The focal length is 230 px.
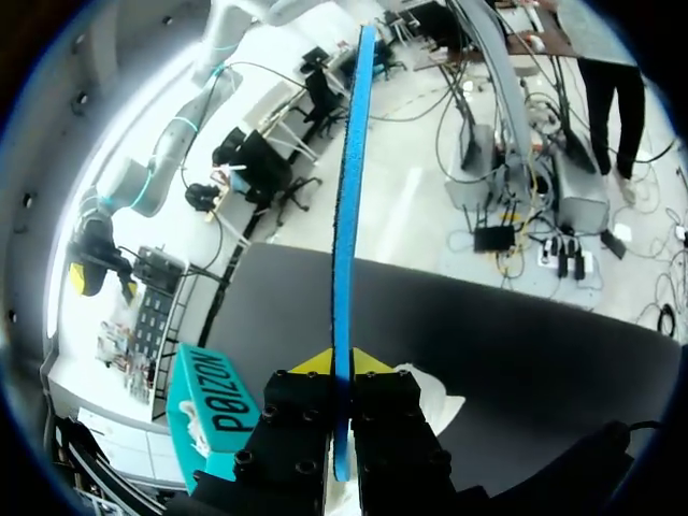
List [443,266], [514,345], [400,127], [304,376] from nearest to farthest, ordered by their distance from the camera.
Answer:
[304,376]
[514,345]
[443,266]
[400,127]

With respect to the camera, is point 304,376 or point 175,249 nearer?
point 304,376

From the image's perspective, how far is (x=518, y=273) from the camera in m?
0.733

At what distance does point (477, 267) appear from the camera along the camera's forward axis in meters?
0.880

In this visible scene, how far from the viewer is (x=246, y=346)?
1.781 feet

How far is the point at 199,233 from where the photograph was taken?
2479 millimetres

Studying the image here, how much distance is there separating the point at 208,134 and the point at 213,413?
324.4 centimetres

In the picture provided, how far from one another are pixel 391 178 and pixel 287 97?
2713 millimetres

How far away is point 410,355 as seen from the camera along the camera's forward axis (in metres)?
0.278

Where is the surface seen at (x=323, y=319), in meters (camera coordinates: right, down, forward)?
(-0.041, 0.101, 0.406)

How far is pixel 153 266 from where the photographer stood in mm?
1795

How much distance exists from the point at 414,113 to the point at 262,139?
151.5cm

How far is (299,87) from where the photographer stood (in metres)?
2.936

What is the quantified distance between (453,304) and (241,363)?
1.770 ft

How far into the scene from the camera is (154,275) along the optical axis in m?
1.814

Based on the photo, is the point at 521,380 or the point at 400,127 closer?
the point at 521,380

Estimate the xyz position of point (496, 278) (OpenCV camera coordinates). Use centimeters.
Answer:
(63.1, 6.0, 80.0)

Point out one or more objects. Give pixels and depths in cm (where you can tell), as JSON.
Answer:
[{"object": "shoe", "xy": [435, 397], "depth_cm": 18.1}, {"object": "insole", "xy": [344, 214]}]
